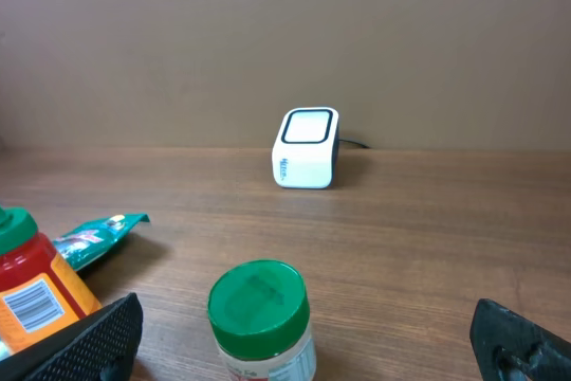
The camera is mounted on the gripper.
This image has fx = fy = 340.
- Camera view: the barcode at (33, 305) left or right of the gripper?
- Left, judging by the image.
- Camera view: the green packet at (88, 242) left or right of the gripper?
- Left, judging by the image.
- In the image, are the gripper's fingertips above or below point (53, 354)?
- The gripper's fingertips appear above point (53, 354) in the image.
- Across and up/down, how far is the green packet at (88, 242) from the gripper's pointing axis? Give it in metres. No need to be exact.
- Go 0.24 metres left and 0.14 metres down.
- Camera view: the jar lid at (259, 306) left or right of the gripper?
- Left, judging by the image.
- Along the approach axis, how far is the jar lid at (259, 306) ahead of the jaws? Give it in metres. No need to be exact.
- That'd be 0.09 metres.
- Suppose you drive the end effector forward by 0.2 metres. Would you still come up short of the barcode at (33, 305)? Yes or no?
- No
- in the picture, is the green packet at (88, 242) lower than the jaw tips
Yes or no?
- No.
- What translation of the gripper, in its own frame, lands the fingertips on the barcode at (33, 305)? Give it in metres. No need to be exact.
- Go 0.20 metres left, 0.11 metres down and 0.12 metres forward.
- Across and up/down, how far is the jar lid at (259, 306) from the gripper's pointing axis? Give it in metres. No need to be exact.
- You'd move 0.03 metres left and 0.08 metres down.
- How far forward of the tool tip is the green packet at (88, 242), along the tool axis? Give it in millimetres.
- Estimated 240 millimetres.
